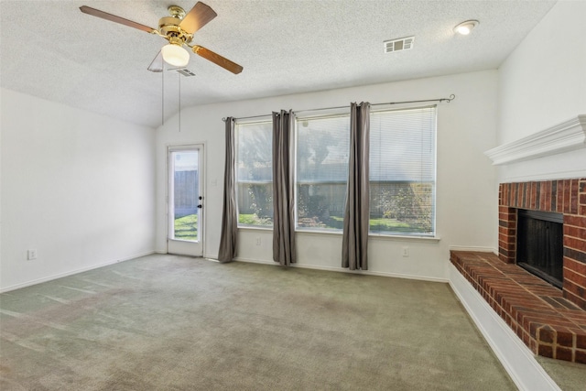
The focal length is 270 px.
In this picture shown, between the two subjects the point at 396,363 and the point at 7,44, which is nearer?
the point at 396,363

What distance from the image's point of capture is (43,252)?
143 inches

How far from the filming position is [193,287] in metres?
3.38

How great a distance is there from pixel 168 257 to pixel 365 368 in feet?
13.3

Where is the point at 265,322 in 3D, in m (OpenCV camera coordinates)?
(-0.26, 1.19, 2.51)

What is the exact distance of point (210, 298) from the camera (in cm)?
305

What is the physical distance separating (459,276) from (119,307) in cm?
378

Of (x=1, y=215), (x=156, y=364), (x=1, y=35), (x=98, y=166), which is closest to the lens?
(x=156, y=364)

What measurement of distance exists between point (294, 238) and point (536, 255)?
2.85 m

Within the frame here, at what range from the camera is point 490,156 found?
9.89ft

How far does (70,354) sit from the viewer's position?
2.03 m

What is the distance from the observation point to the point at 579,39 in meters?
1.96

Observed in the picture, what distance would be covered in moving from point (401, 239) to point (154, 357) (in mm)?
3151

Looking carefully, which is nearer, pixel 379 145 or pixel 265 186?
pixel 379 145

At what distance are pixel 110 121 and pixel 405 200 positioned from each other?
4.89 metres

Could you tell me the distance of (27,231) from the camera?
347 cm

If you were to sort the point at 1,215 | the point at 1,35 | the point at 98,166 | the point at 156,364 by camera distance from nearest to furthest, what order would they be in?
1. the point at 156,364
2. the point at 1,35
3. the point at 1,215
4. the point at 98,166

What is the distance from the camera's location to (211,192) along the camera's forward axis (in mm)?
4852

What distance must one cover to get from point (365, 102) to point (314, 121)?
83cm

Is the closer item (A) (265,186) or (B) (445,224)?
(B) (445,224)

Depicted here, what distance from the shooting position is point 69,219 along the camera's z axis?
3.94m

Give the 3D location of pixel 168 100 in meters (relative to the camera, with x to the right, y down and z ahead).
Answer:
(-2.10, -1.60, 4.52)

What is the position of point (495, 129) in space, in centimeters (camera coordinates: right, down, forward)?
(259, -84, 342)
